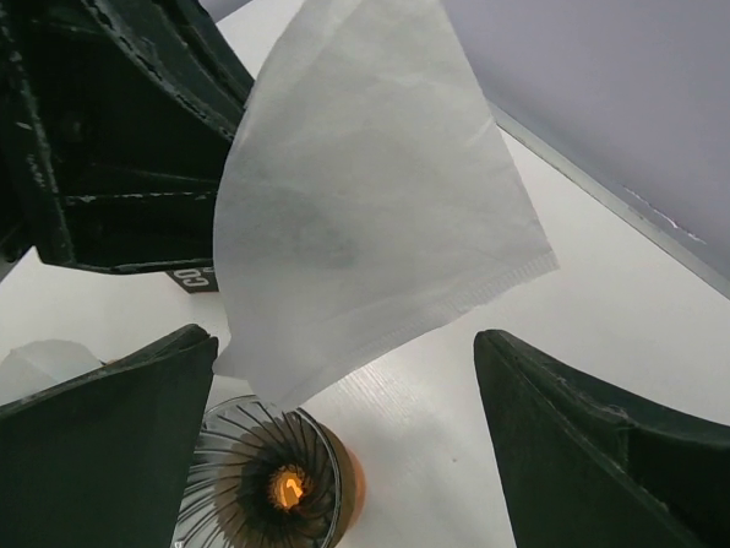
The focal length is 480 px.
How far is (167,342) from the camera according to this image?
120 mm

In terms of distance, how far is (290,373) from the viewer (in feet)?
0.507

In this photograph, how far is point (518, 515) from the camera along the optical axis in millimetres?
113

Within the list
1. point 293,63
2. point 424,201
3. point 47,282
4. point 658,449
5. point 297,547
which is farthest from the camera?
point 47,282

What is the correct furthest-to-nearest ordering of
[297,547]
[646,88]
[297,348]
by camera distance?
[646,88] > [297,547] > [297,348]

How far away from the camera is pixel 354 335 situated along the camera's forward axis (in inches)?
5.93

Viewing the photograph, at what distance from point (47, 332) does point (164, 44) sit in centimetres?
57.1

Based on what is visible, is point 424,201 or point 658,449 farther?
point 424,201

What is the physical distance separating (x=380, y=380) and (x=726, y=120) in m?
0.393

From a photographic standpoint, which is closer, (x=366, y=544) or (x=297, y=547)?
(x=297, y=547)

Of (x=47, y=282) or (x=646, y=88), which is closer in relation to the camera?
(x=646, y=88)

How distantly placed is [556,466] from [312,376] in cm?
8.2

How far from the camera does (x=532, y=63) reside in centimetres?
56.1

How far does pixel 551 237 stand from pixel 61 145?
1.699ft

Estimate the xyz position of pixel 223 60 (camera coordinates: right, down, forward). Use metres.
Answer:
(-0.037, -0.056, 0.124)

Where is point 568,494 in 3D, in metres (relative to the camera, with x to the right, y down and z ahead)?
(0.037, 0.040, 0.087)

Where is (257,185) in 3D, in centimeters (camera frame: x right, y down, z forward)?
(-2.7, -2.2, 12.0)

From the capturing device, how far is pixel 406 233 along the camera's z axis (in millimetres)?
136

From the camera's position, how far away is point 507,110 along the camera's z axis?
628 millimetres

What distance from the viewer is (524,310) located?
1.675ft

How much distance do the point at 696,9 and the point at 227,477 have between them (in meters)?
0.506

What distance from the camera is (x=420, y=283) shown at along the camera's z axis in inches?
5.73

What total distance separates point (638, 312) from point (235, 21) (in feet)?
2.293
